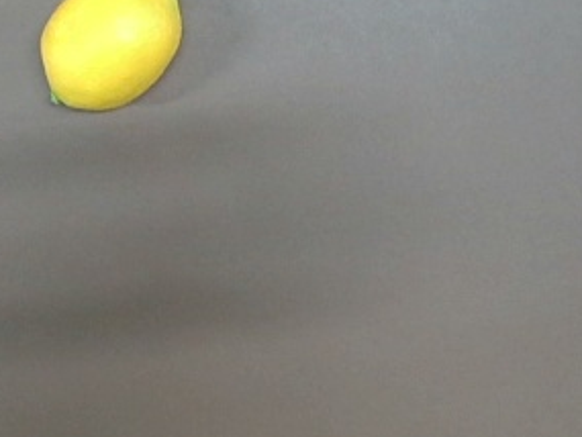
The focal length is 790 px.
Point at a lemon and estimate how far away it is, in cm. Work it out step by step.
Location: (113, 35)
Opposite edges: (41, 37), (180, 37)
Span in the image = 180 - 41 = 139 px
True span ≈ 7.2 cm
Depth = focal length · true span / span in the image = 790 · 7.2 / 139 = 40.9 cm
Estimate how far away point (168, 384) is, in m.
0.516
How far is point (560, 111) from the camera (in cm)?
46.7
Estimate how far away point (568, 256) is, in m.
0.490
